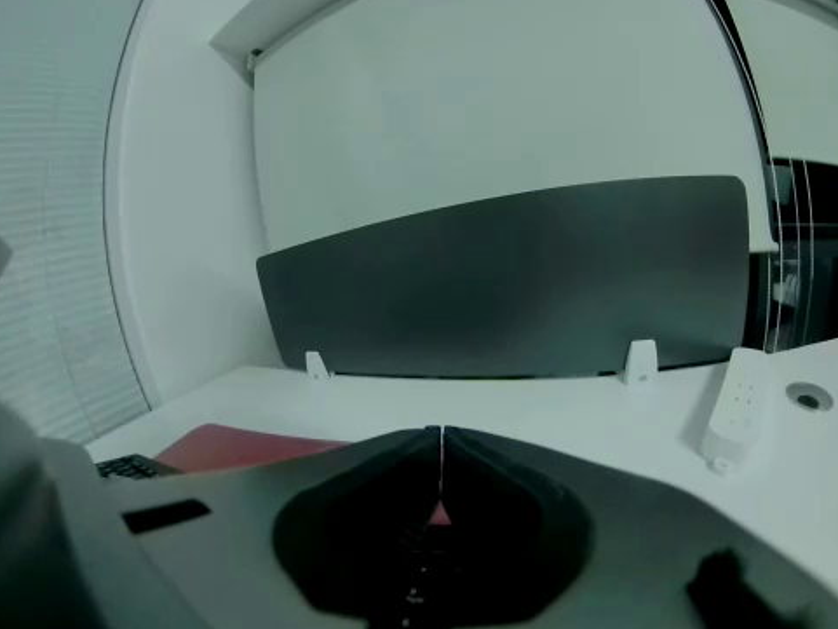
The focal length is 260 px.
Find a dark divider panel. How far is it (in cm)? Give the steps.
Position in the image: (507, 281)
Edge pixels: (497, 196), (517, 377)
Size in pixels = sqrt((517 - 497)**2 + (377 - 196)**2) = 182 px
Physical size ~ 23.6 cm
Distance from the camera = focal length * physical size / size in pixels = 260 * 23.6 / 182 = 33.7 cm
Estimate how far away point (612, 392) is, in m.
0.284
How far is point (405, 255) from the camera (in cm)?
35.0
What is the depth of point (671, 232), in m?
0.240
